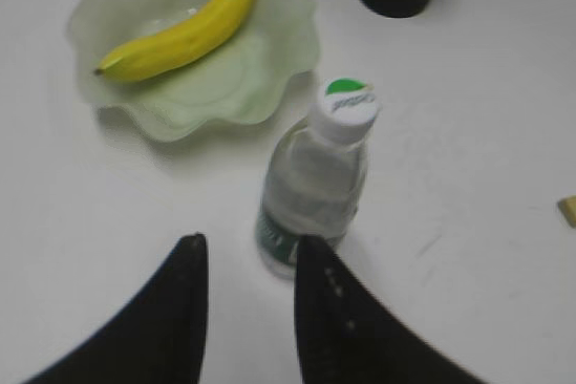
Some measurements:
(1) Suppose a bug flipped the camera feed horizontally. Would the bottle seen at 316,174 then show up to the left or right of the banana?
Solution: left
(2) Horizontally in the camera view, the space between the banana and the bottle seen at 316,174 lies on which side of the bottle seen at 316,174, right or left?
Solution: left
(3) If the true camera distance of the banana were mistakenly recorded as the distance of the bottle seen at 316,174, would the recorded value for the bottle seen at 316,174 be too low or too high?
Solution: too high
(4) Treating the image as a 2D array with row 0 at the bottom, is the bottle seen at 316,174 in a lower-numbered row than the banana?
Solution: yes
